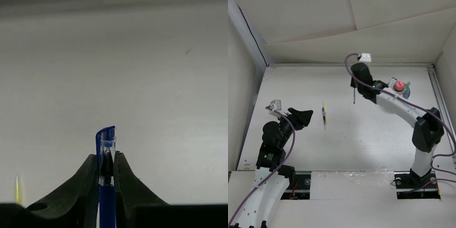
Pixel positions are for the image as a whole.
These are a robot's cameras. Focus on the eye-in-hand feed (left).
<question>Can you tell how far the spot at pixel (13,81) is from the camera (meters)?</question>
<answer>approx. 0.43 m</answer>
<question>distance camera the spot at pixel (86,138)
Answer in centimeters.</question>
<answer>approx. 37 cm</answer>
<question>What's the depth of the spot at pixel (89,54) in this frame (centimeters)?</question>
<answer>approx. 42 cm</answer>
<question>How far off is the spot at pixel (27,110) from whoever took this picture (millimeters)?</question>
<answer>approx. 405 mm</answer>
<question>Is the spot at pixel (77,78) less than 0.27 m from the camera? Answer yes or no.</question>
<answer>no</answer>
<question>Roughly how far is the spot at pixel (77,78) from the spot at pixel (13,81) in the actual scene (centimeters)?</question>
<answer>approx. 11 cm</answer>
